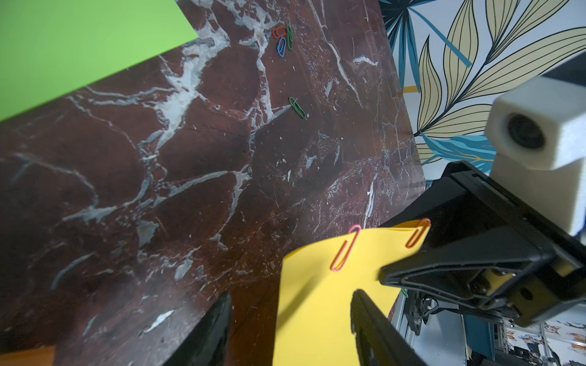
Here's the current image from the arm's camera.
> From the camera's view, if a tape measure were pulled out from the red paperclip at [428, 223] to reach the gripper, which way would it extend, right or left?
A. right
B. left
B
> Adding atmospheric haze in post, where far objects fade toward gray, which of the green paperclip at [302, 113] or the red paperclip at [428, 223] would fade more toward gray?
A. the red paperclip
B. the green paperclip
B
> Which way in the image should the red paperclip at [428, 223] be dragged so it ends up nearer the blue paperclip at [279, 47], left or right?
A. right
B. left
B
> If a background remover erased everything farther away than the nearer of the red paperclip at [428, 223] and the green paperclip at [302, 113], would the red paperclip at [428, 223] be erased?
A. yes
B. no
B
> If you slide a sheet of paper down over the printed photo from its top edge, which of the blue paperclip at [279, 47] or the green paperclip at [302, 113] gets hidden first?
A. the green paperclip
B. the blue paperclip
B
